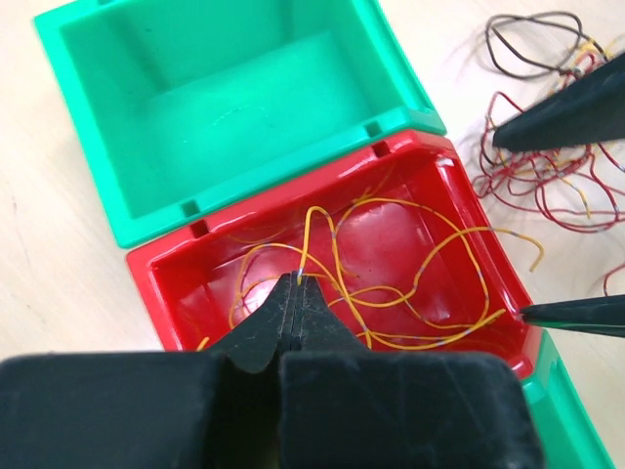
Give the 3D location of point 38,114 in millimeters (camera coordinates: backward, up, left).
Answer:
(-253, 84, 185)

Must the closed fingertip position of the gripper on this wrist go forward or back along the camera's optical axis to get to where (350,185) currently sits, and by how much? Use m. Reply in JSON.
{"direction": "forward", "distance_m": 0.039}

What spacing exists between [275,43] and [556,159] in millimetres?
202

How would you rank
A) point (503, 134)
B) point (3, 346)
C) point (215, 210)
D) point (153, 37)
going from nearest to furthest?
point (503, 134) → point (215, 210) → point (153, 37) → point (3, 346)

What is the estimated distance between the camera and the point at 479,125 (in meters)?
0.258

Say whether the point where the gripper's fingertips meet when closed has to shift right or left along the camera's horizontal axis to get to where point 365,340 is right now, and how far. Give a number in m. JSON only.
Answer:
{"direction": "right", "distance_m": 0.037}

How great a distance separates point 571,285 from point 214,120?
25.8 centimetres

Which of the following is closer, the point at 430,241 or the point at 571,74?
the point at 430,241

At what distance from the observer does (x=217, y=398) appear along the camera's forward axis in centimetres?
4.3

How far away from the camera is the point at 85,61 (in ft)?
0.612

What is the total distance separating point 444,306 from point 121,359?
0.227 meters

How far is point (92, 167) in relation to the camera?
0.169 m

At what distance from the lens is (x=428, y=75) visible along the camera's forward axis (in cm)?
26.2

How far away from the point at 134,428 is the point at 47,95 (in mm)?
301

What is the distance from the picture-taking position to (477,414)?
31 millimetres

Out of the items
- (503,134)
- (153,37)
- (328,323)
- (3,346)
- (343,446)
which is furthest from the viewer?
(3,346)

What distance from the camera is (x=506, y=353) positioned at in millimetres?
179

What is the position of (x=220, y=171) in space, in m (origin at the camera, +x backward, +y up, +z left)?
(-0.248, 0.045, 0.062)

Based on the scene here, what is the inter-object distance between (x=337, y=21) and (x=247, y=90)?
0.072 m

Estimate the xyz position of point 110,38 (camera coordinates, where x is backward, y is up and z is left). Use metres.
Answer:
(-0.193, 0.103, 0.104)

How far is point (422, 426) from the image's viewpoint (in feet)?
0.099

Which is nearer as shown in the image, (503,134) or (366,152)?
(503,134)

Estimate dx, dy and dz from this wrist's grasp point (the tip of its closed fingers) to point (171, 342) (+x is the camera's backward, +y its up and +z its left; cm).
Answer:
(-1.2, -2.7, 5.5)

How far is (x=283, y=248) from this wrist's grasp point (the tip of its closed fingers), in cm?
9.2

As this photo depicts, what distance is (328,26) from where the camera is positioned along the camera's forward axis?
251mm

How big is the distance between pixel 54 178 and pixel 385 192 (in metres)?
0.216
